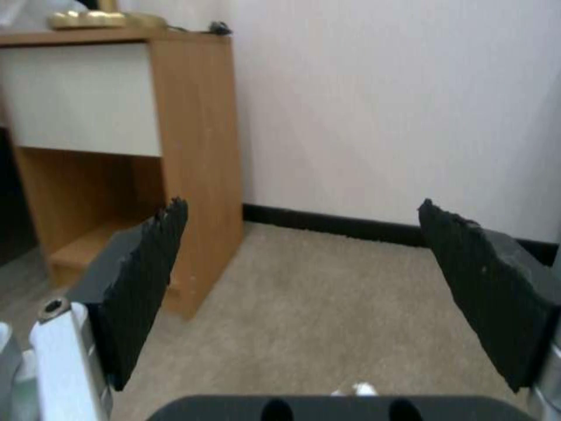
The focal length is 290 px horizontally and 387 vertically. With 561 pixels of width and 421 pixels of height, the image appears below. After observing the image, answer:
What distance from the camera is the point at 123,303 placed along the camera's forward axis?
0.076m

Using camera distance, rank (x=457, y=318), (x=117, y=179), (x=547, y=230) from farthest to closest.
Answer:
(x=117, y=179) → (x=547, y=230) → (x=457, y=318)

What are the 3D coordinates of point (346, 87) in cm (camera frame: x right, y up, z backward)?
(17.7, 25.1, -76.7)

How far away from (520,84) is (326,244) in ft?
1.810

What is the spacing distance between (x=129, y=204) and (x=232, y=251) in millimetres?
387

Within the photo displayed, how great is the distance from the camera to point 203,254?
66.6 centimetres

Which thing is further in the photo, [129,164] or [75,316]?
[129,164]

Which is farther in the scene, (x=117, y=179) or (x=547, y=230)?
(x=117, y=179)

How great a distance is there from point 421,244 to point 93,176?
953mm

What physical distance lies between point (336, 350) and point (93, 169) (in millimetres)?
741

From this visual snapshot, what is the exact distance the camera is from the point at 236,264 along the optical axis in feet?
2.618

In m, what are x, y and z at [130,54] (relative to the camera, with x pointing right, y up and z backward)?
(-0.249, 0.194, -0.468)

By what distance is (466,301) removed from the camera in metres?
0.098

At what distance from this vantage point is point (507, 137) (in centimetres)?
69.5

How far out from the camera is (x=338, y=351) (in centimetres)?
56.2

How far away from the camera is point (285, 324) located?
621 millimetres

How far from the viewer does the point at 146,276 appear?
0.292ft

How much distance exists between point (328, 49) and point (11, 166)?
891 millimetres

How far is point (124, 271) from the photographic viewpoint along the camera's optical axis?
79 mm

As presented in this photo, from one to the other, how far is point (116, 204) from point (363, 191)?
754 millimetres

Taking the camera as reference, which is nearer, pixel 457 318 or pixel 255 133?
pixel 457 318

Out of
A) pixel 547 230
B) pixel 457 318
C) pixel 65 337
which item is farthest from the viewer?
pixel 547 230

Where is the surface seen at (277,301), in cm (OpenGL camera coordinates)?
(-0.7, -16.1, -67.8)
